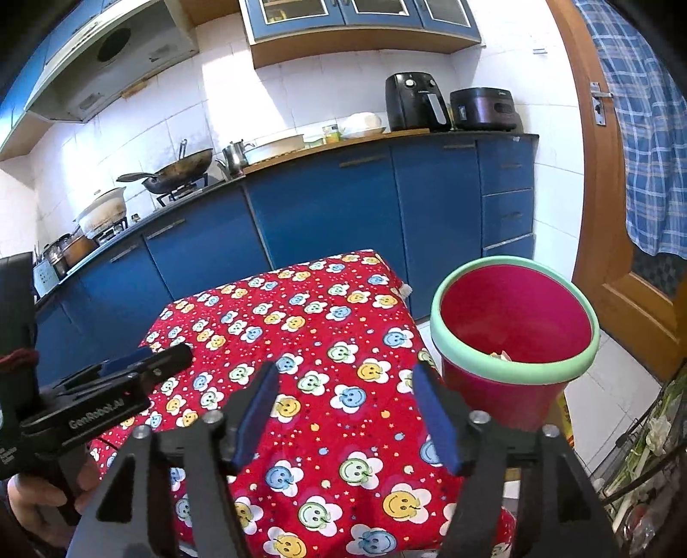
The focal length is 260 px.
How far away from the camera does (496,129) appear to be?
81.1 centimetres

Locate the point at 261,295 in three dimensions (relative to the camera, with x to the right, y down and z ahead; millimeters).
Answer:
(-169, -4, 520)

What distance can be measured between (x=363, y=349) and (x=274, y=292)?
26.6 centimetres

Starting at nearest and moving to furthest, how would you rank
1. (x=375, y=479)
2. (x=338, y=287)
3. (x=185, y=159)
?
(x=375, y=479) → (x=338, y=287) → (x=185, y=159)

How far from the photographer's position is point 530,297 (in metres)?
0.36

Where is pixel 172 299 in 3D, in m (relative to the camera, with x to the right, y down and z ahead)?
(-0.599, 0.007, 0.781)

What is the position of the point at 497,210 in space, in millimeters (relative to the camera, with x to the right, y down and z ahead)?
(657, -378, 951)

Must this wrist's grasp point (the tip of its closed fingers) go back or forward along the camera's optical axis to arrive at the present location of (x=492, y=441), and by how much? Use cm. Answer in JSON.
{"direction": "back", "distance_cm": 6.6}

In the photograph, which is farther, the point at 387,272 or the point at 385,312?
the point at 387,272

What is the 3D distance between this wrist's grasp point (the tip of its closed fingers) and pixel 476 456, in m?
0.08

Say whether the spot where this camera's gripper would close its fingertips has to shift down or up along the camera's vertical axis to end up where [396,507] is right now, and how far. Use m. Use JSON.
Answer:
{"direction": "down", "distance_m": 0.133}

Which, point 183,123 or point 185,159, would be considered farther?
point 183,123

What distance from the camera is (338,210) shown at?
2.619 feet

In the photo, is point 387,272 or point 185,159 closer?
point 387,272

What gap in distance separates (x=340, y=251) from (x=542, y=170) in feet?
3.39

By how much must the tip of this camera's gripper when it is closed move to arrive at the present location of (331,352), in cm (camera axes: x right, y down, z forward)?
(-1.8, 3.5, 21.0)

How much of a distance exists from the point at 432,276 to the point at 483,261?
66.1 centimetres

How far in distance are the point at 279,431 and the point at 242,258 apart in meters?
0.66

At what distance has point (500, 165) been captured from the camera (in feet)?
2.79

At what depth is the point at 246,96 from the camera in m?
0.90

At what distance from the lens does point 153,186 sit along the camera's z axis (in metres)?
0.72

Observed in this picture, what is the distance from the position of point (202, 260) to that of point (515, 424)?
88.7 cm

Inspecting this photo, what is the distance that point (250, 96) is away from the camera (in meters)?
0.90

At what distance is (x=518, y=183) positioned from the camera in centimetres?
91.2

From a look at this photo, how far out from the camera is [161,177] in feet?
2.28

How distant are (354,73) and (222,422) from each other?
4.762 feet

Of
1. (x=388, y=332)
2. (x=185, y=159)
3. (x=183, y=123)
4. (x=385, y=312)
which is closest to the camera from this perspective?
(x=388, y=332)
